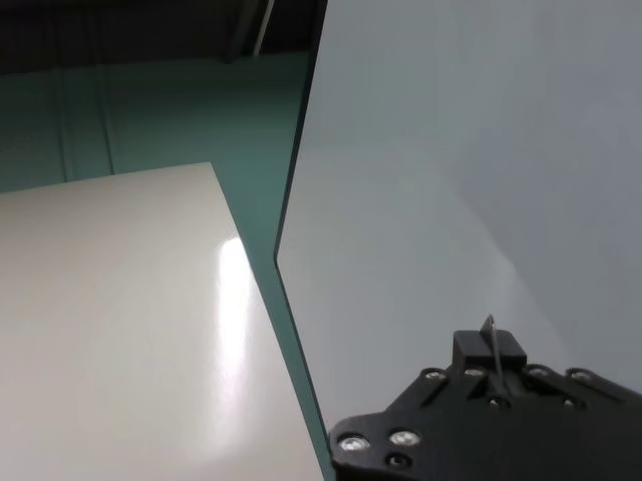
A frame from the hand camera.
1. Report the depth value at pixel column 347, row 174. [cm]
60.8
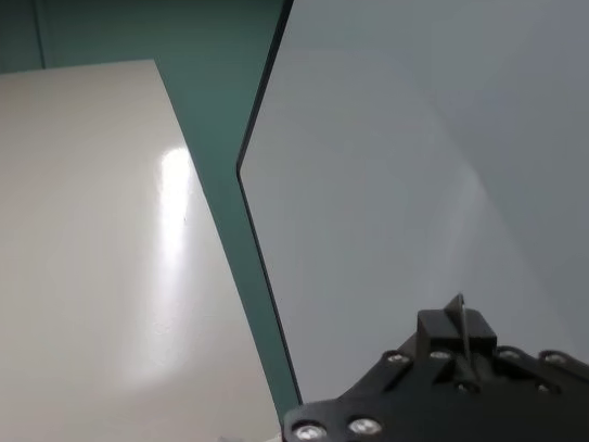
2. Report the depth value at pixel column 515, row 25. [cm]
35.7
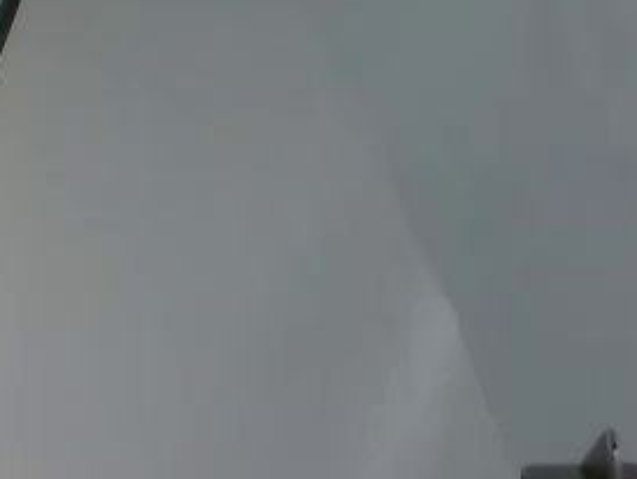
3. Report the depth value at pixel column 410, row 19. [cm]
37.5
